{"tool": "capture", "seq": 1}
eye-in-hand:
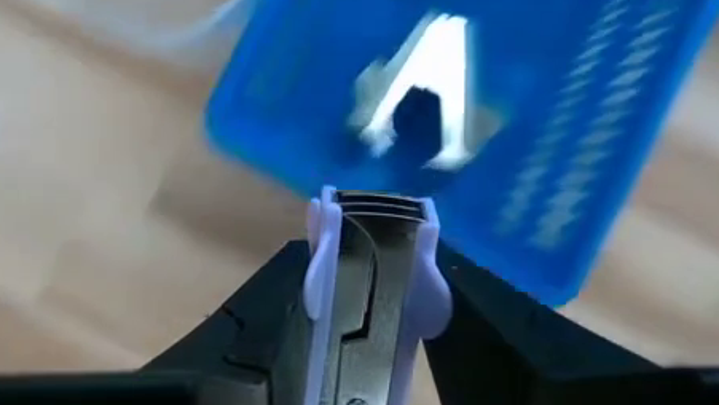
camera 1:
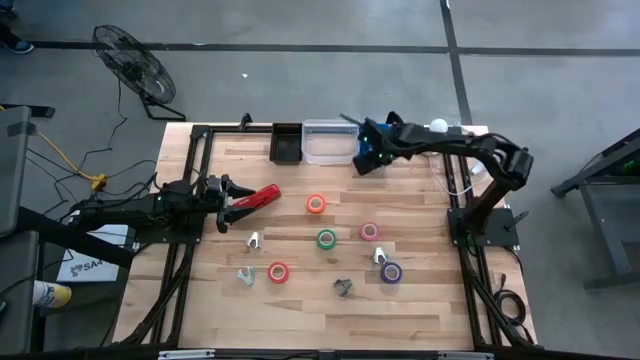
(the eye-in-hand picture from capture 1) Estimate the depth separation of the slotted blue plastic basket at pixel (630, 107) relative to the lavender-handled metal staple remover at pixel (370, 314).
Compared with the lavender-handled metal staple remover at pixel (370, 314), the slotted blue plastic basket at pixel (630, 107) is farther from the lens by 5.6 cm.
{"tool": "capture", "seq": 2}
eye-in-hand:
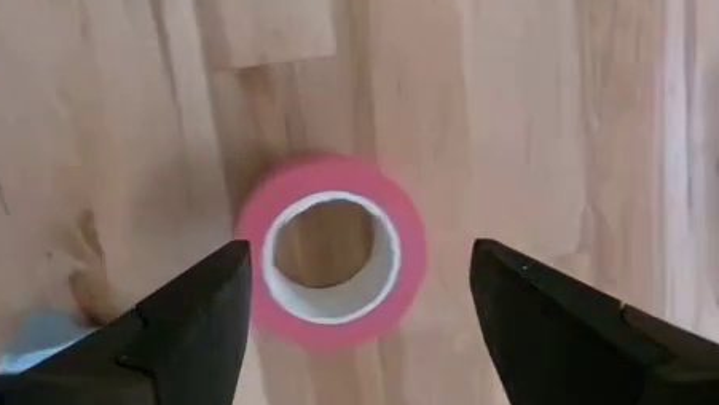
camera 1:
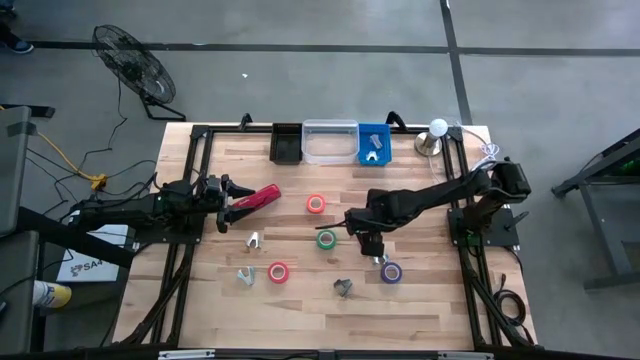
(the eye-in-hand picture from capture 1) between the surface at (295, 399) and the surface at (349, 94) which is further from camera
As for the surface at (295, 399) and the surface at (349, 94), the farther away is the surface at (349, 94).
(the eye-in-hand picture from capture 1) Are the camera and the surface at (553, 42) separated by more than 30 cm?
No.
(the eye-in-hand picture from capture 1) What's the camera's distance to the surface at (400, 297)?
The camera sees the surface at (400, 297) at a depth of 10.1 cm.
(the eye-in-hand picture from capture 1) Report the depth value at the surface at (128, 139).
Measured from the camera, the surface at (128, 139) is 19.1 cm away.
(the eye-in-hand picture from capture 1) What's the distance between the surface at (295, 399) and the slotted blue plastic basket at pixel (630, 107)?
The surface at (295, 399) and the slotted blue plastic basket at pixel (630, 107) are 13.2 cm apart.
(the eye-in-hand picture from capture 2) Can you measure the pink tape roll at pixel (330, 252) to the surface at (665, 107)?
The distance from the pink tape roll at pixel (330, 252) to the surface at (665, 107) is 14.1 cm.
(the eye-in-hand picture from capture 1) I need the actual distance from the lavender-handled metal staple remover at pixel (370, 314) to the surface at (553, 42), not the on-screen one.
The Euclidean distance from the lavender-handled metal staple remover at pixel (370, 314) to the surface at (553, 42) measures 14.6 cm.
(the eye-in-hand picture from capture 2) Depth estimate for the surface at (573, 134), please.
In camera coordinates, the surface at (573, 134) has a depth of 20.0 cm.
